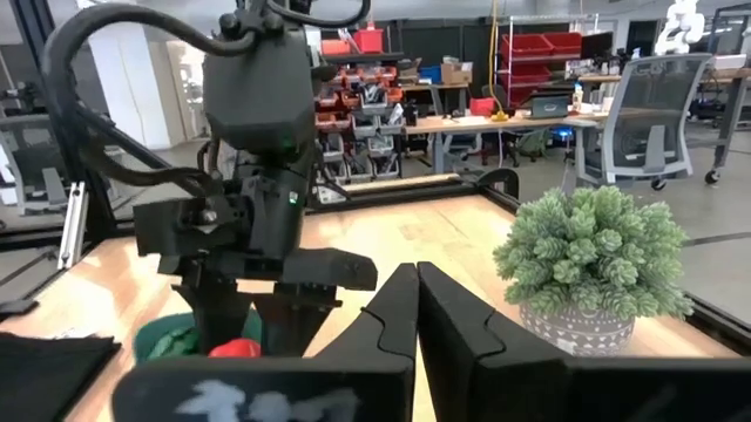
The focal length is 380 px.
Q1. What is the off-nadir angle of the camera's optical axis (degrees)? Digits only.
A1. 70

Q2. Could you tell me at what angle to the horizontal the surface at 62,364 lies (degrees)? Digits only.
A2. 5

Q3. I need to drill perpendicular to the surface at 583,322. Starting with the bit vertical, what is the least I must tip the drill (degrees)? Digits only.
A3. 86

